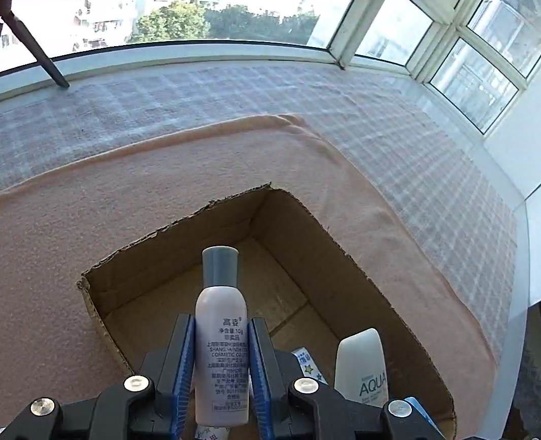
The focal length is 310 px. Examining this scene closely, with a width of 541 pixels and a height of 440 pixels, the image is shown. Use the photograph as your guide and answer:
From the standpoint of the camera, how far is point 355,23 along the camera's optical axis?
0.664m

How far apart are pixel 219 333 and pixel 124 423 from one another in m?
0.051

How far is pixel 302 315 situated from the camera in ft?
0.808

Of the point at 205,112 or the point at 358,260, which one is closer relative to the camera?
the point at 358,260

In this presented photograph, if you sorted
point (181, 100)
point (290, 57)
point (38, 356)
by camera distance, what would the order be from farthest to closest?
point (290, 57)
point (181, 100)
point (38, 356)

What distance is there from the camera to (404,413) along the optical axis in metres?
0.063

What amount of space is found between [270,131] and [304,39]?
424 millimetres

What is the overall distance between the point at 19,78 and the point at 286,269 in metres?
0.402

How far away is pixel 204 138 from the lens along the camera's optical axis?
13.45 inches

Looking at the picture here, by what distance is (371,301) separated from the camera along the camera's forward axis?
0.220 metres

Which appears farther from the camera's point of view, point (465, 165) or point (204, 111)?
point (465, 165)

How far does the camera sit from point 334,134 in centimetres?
47.9

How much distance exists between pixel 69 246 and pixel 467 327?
0.460m

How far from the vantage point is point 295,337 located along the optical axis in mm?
232

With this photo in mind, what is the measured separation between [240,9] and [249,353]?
1.908 feet

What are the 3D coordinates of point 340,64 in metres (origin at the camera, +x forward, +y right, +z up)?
(0.758, 0.202, 0.418)

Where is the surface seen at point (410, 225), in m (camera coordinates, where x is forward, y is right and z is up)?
(0.411, 0.200, -0.005)

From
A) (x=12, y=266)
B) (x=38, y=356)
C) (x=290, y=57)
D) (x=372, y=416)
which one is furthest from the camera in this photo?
(x=290, y=57)

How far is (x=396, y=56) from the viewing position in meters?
1.047

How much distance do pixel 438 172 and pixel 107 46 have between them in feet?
2.148

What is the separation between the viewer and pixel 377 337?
181 millimetres

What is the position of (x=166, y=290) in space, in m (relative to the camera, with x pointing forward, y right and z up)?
(0.210, -0.073, -0.051)

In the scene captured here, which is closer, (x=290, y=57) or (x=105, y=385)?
(x=105, y=385)
